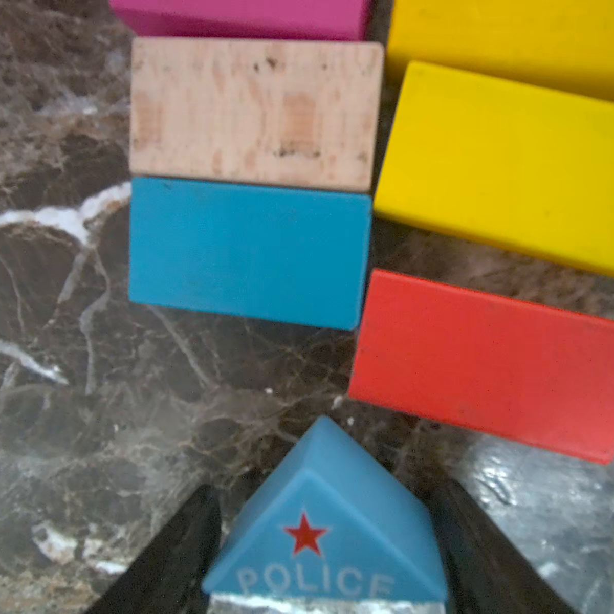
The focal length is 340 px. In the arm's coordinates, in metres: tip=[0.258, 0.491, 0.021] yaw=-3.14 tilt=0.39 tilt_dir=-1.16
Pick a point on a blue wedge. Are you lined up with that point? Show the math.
Blue wedge: pixel (327, 530)
Going straight down, the gripper lands at: (329, 500)
Error right in the picture ≈ 0.003 m
Error up in the picture ≈ 0.008 m (measured parallel to the ground, though from here the point appears below the landing spot)
Picture right, in the arm's axes = (cos(yaw), sin(yaw)) = (cos(-3.14), sin(-3.14)) = (-1.000, -0.002)
Picture up, in the arm's axes = (-sin(yaw), cos(yaw)) = (0.002, -1.000)
Move = error right · picture right + error up · picture up = 0.003 · (-1.000, -0.002) + 0.008 · (0.002, -1.000) = (-0.003, -0.008) m
Target = tip + move = (0.258, 0.491) + (-0.003, -0.008) = (0.255, 0.483) m
Distance to move = √((-0.003)² + (-0.008)²) = 0.009 m
Lined up (within 0.02 m)? 0.009 < 0.02, so yes
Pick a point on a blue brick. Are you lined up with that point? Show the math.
Blue brick: pixel (250, 249)
Going straight down, the gripper lands at: (329, 500)
Error right in the picture ≈ -0.019 m
Error up in the picture ≈ 0.063 m
Picture right, in the arm's axes = (cos(yaw), sin(yaw)) = (cos(-3.14), sin(-3.14)) = (-1.000, -0.002)
Picture up, in the arm's axes = (-sin(yaw), cos(yaw)) = (0.002, -1.000)
Move = error right · picture right + error up · picture up = -0.019 · (-1.000, -0.002) + 0.063 · (0.002, -1.000) = (0.019, -0.063) m
Target = tip + move = (0.258, 0.491) + (0.019, -0.063) = (0.277, 0.428) m
Distance to move = √(0.019² + (-0.063)²) = 0.066 m
Lined up (within 0.02 m)? 0.066 ≥ 0.02, so no
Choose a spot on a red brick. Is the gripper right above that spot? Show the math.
Red brick: pixel (496, 367)
Going straight down, the gripper lands at: (329, 500)
Error right in the picture ≈ 0.038 m
Error up in the picture ≈ 0.039 m
Picture right, in the arm's axes = (cos(yaw), sin(yaw)) = (cos(-3.14), sin(-3.14)) = (-1.000, -0.002)
Picture up, in the arm's axes = (-sin(yaw), cos(yaw)) = (0.002, -1.000)
Move = error right · picture right + error up · picture up = 0.038 · (-1.000, -0.002) + 0.039 · (0.002, -1.000) = (-0.038, -0.039) m
Target = tip + move = (0.258, 0.491) + (-0.038, -0.039) = (0.220, 0.452) m
Distance to move = √((-0.038)² + (-0.039)²) = 0.054 m
Lined up (within 0.02 m)? 0.054 ≥ 0.02, so no
